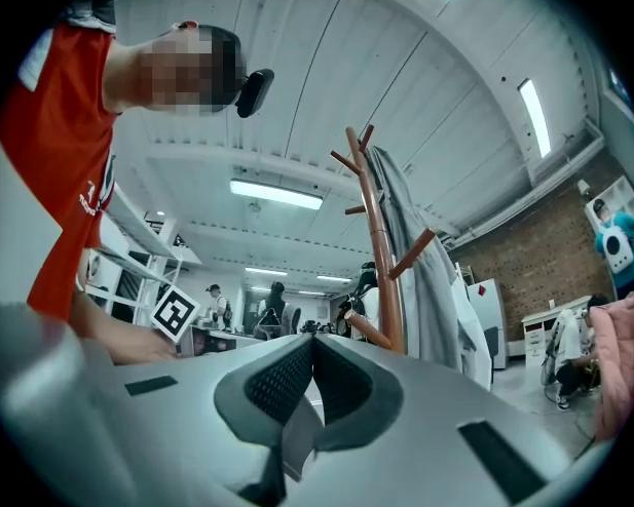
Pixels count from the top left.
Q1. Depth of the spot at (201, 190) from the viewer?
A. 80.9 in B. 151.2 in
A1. A

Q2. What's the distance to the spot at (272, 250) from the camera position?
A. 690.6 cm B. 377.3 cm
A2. B

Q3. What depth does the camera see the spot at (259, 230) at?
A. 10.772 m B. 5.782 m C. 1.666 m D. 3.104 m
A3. D

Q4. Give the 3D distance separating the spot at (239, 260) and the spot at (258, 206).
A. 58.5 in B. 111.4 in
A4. B

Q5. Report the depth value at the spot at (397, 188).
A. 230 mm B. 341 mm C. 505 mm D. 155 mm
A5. B

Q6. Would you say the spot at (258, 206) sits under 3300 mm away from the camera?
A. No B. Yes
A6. B

